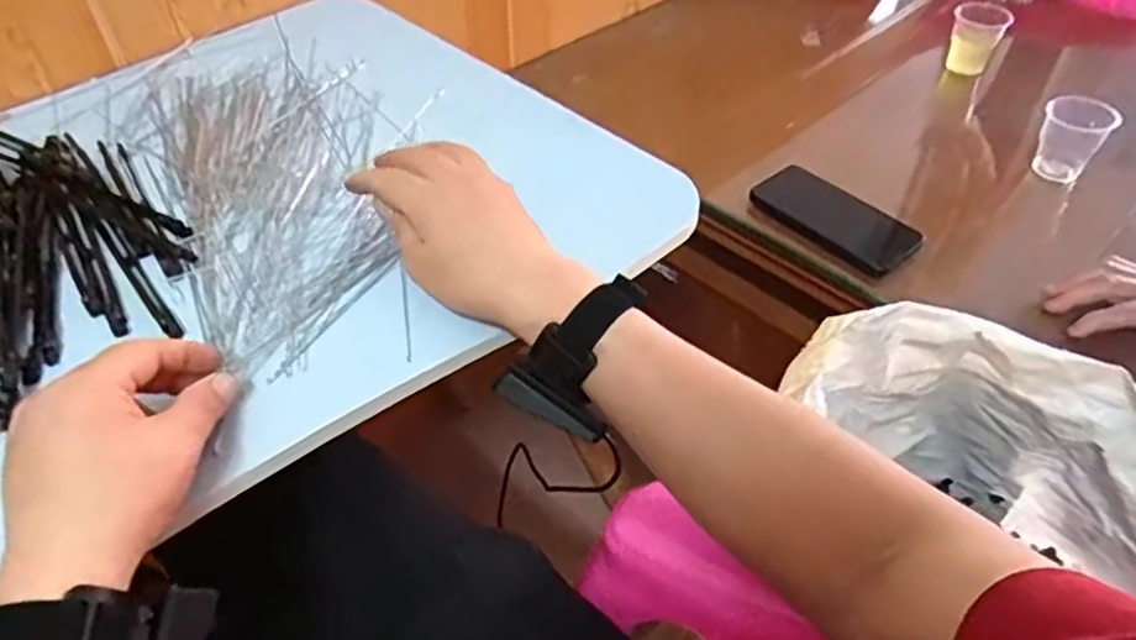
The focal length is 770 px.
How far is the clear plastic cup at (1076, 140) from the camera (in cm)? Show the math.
Edges: (1088, 96), (1065, 184)
Physical size ≈ 9.6 cm
Apparent size = sqrt((1088 - 1065)^2 + (184 - 96)^2) = 91 px
Distance = focal length * physical size / apparent size = 770 * 9.6 / 91 = 81.2 cm
